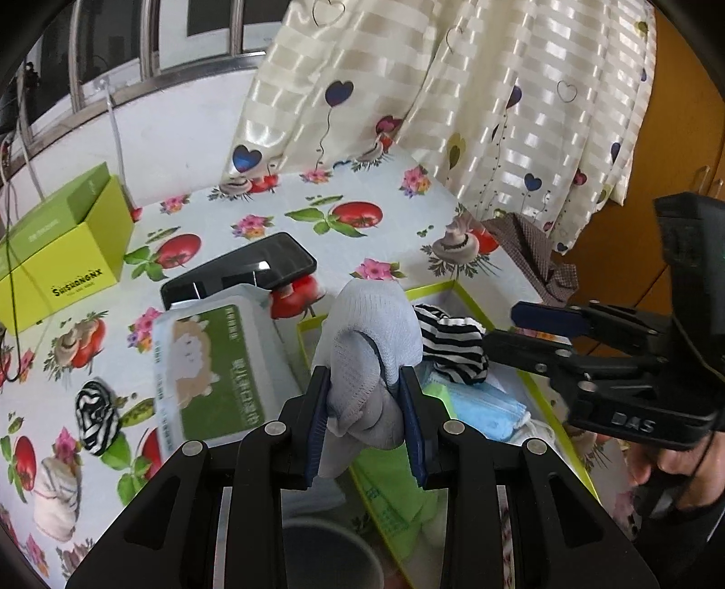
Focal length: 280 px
shallower of the spot at (199, 97) and the spot at (588, 242): The spot at (199, 97).
the spot at (315, 383) camera depth: 0.10 metres.
the spot at (131, 352)-the spot at (592, 320) closer to camera: The spot at (592, 320).
depth of the spot at (425, 78): 0.32 metres.
depth at the spot at (261, 158): 0.37 metres.
3D dist the spot at (588, 242) to the spot at (131, 352): 1.06 metres.
